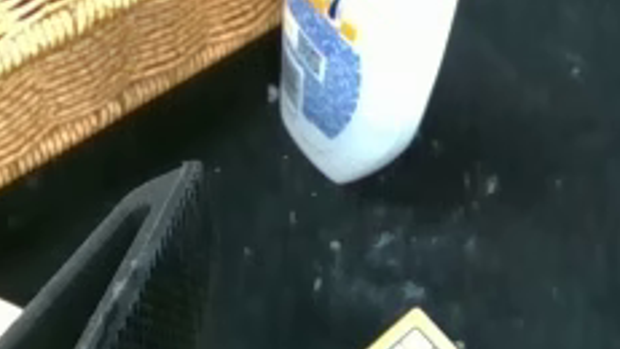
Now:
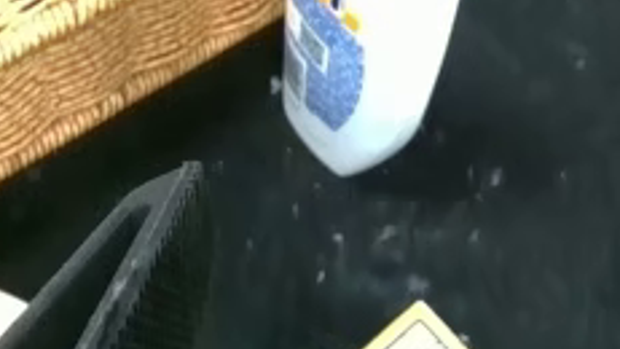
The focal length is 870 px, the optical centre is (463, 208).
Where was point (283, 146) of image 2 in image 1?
[280, 153]
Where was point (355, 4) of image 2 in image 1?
[352, 13]
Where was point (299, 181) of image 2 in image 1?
[296, 188]
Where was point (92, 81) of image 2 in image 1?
[90, 90]
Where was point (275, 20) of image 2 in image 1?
[272, 28]
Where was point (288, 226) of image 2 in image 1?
[285, 234]
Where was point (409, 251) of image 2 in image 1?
[405, 258]
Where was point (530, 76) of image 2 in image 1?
[525, 84]
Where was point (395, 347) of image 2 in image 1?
out of view
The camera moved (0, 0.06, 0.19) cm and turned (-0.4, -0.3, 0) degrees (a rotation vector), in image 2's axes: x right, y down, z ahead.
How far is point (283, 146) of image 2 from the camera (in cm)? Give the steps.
Same point in image 1: (280, 153)
Lens distortion: small
With the camera's turn undone = (280, 153) rotated by (0.4, 0.3, 0) degrees = (285, 147)
Parallax in x = 285 - 283 = 2 px, too small to triangulate
Depth by eye: about 32.3 cm
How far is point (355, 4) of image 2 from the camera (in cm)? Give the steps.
Same point in image 1: (352, 13)
Lens distortion: small
With the camera's turn undone = (352, 13) rotated by (0.4, 0.3, 0) degrees = (356, 7)
Parallax in y = 7 - 4 = 3 px, too small to triangulate
Depth by eye: about 22.9 cm
